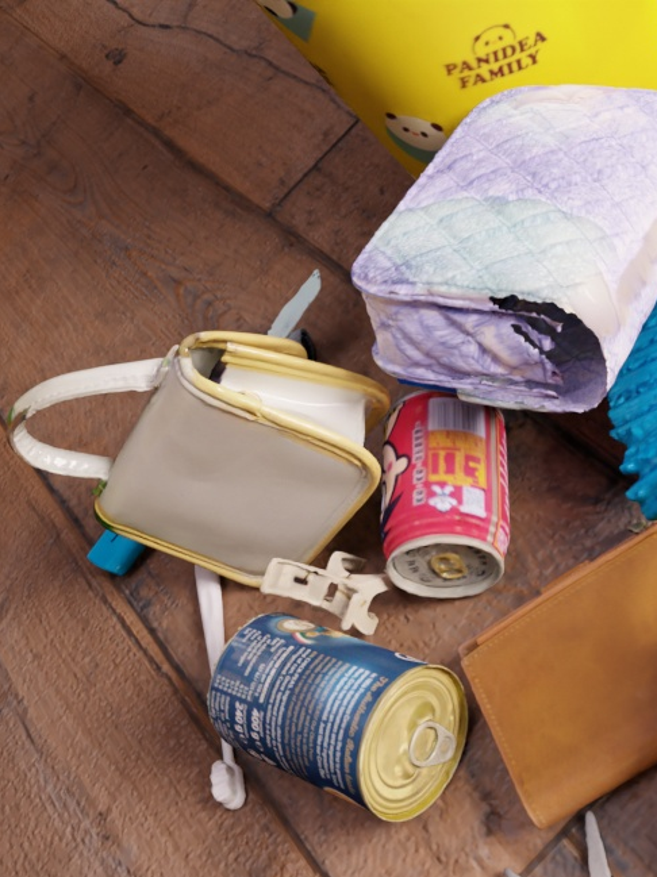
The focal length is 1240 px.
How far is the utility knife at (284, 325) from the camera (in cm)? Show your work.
Edges: (321, 282), (96, 567)
True span parallel to the image plane ≈ 23.0 cm
Span in the image = √((321 - 96)² + (567 - 282)²) = 363 px
Depth = focal length × true span / span in the image = 1240 × 23.0 / 363 = 78.6 cm
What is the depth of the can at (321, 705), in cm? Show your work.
Edges: (222, 649), (457, 764)
True span parallel to the image plane ≈ 12.9 cm
Span in the image = √((457 - 222)² + (764 - 649)²) = 262 px
Depth = focal length × true span / span in the image = 1240 × 12.9 / 262 = 61.1 cm
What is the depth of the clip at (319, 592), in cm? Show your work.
Edges: (265, 572), (378, 621)
True span parallel to the image plane ≈ 6.2 cm
Span in the image = √((378 - 265)² + (621 - 572)²) = 123 px
Depth = focal length × true span / span in the image = 1240 × 6.2 / 123 = 62.5 cm
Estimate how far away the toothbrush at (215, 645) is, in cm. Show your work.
Edges: (201, 567), (230, 810)
True span parallel to the image plane ≈ 14.0 cm
Span in the image = √((230 - 201)² + (810 - 567)²) = 245 px
Depth = focal length × true span / span in the image = 1240 × 14.0 / 245 = 70.9 cm
